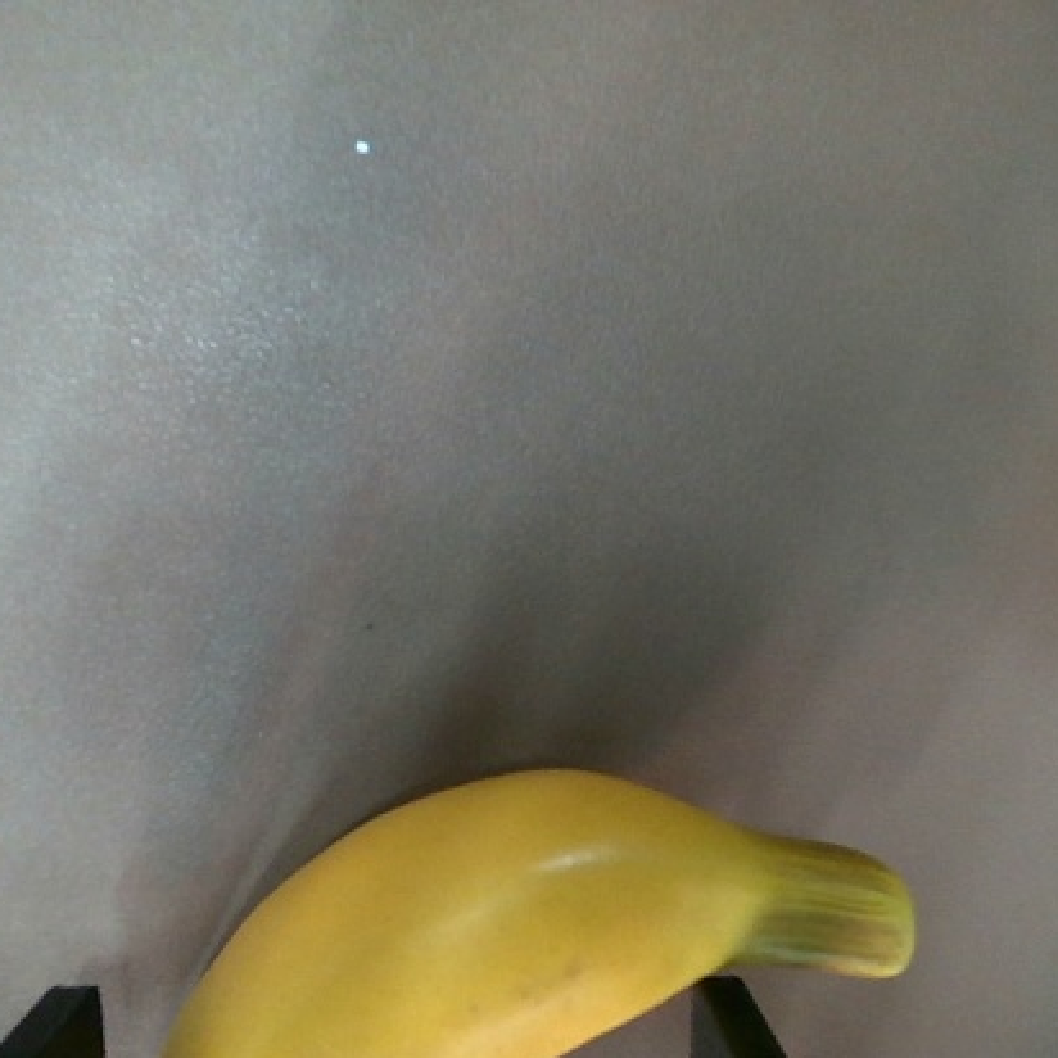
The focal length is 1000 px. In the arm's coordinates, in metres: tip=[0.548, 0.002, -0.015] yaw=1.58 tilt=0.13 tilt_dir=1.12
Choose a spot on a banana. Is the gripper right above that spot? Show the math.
Banana: pixel (484, 989)
Going straight down, the gripper lands at: (402, 1003)
Offset right in the image ≈ 0.008 m
Offset up in the image ≈ 0.022 m
Image right, in the arm's axes = (cos(yaw), sin(yaw)) = (cos(1.58), sin(1.58)) = (-0.009, 1.000)
Image up, in the arm's axes = (-sin(yaw), cos(yaw)) = (-1.000, -0.009)
Move = offset right · image right + offset up · image up = 0.008 · (-0.009, 1.000) + 0.022 · (-1.000, -0.009) = (-0.022, 0.008) m
New position = tip + move = (0.548, 0.002) + (-0.022, 0.008) = (0.526, 0.010) m
Length of the move = √((-0.022)² + 0.008²) = 0.023 m
Lined up (within 0.02 m)? 0.023 ≥ 0.02, so no
